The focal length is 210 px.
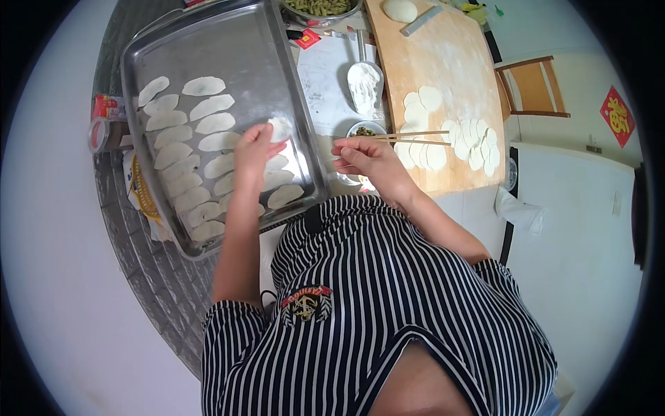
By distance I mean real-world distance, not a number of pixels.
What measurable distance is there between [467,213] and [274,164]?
182.4 centimetres

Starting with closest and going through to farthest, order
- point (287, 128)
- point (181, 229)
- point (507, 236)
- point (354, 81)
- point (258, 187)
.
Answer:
point (258, 187) < point (287, 128) < point (181, 229) < point (354, 81) < point (507, 236)

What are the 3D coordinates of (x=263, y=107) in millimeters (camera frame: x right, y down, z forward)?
(-144, -255, 445)

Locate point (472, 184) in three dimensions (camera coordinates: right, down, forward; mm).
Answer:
(519, -107, 607)

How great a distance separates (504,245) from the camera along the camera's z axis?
1834 mm

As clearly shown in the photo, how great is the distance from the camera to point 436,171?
1.859 ft

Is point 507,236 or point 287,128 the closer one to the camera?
point 287,128

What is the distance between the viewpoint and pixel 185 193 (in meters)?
0.425

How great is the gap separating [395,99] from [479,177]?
422 mm

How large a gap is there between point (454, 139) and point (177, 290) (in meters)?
1.060

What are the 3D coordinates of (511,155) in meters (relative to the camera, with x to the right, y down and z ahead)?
(2.005, -0.635, 1.523)

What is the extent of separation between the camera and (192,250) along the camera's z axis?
1.428ft

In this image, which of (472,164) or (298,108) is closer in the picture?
(298,108)

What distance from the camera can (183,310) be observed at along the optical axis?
1.921 feet

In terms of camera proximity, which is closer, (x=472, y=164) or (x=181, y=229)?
(x=181, y=229)

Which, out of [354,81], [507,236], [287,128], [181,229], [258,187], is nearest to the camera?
[258,187]

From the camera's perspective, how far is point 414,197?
29.1cm

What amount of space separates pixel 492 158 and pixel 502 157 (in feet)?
0.301

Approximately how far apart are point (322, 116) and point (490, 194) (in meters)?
1.996

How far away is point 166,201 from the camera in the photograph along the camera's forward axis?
402 millimetres

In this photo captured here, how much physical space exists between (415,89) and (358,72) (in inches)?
6.69

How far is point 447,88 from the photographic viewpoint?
49.1 cm

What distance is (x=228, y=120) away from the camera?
16.42 inches
